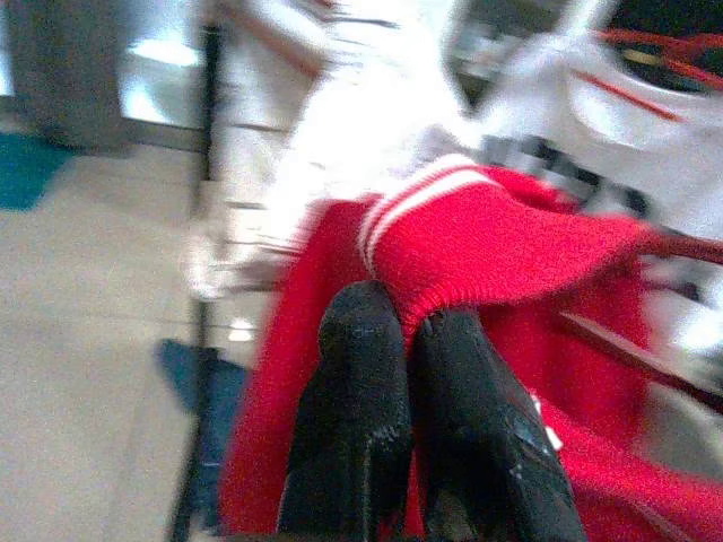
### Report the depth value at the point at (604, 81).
approximately 48.2 cm

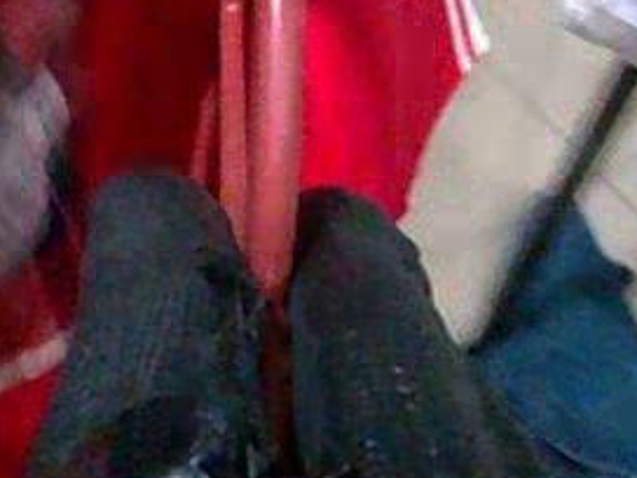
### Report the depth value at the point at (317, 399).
approximately 6.8 cm

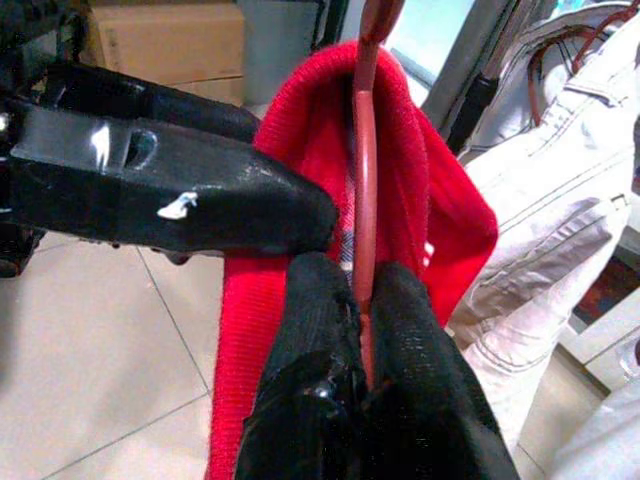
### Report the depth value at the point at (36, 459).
approximately 73.9 cm

